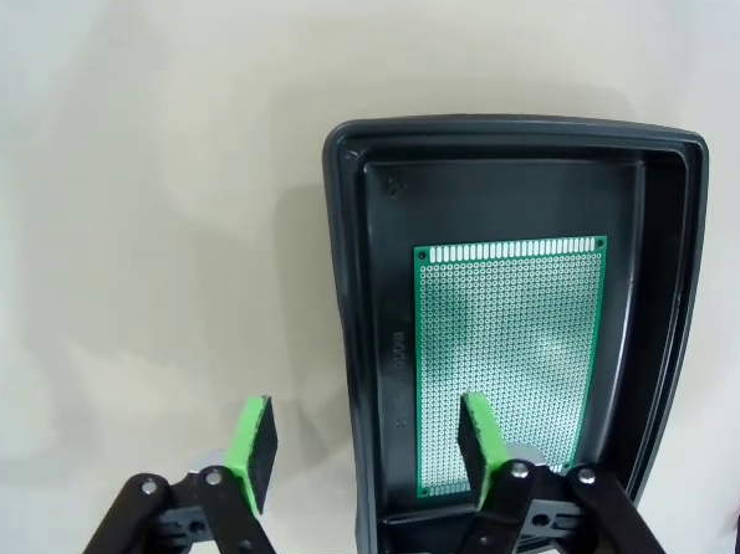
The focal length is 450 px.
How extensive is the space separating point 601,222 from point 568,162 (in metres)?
0.029

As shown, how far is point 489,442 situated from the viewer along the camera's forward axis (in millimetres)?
117

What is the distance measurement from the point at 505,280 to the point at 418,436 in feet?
0.250

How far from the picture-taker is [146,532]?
3.29 inches

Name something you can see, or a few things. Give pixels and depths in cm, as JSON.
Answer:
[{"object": "tray", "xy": [515, 139], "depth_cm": 12.4}]

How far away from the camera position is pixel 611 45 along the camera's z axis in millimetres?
141

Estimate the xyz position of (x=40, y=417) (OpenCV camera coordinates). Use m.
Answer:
(-0.163, 0.070, 0.171)

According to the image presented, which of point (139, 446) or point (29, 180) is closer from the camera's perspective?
point (29, 180)

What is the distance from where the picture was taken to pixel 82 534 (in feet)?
0.648

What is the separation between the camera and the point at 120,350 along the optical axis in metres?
0.164

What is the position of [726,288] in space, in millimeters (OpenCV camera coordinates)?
(184, 6, 179)

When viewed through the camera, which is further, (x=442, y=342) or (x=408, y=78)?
(x=442, y=342)

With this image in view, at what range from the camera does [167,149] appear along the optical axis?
143 millimetres

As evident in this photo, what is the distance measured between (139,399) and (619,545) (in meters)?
0.182

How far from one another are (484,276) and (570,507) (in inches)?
3.64

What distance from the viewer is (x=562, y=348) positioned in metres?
0.177

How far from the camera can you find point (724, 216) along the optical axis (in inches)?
6.57
